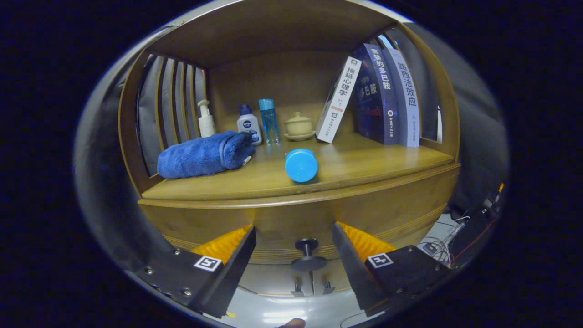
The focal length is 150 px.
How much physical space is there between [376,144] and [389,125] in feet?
0.168

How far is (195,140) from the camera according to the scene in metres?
0.215

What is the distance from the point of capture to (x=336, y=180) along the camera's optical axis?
0.138m

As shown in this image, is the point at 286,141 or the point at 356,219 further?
the point at 286,141

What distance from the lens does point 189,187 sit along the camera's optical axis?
0.164m

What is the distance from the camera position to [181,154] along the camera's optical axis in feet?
0.602

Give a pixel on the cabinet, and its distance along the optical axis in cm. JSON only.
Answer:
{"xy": [291, 214], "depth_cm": 13.1}

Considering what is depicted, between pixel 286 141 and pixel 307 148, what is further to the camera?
pixel 286 141

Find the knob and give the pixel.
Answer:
(307,253)

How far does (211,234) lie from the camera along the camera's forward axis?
141 mm

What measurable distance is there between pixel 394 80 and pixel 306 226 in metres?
0.317

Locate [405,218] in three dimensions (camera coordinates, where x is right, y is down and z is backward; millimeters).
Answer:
(143, 72, -142)

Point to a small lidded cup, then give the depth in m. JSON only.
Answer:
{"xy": [299, 125], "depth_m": 0.349}

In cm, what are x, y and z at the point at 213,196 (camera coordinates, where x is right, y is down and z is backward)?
(-8.6, 3.2, -14.1)

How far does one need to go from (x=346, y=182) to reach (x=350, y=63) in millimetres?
303

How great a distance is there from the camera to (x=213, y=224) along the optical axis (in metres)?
0.136

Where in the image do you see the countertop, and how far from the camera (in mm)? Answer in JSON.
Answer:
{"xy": [364, 161], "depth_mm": 176}

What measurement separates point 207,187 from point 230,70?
1.531 feet

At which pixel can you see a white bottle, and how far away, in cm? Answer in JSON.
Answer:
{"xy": [249, 124], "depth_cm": 37.8}

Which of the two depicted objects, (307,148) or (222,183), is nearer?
(222,183)

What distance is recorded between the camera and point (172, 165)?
0.181 m

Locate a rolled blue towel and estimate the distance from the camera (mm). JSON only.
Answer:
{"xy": [205, 155], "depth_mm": 185}

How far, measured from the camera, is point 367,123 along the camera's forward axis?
316mm
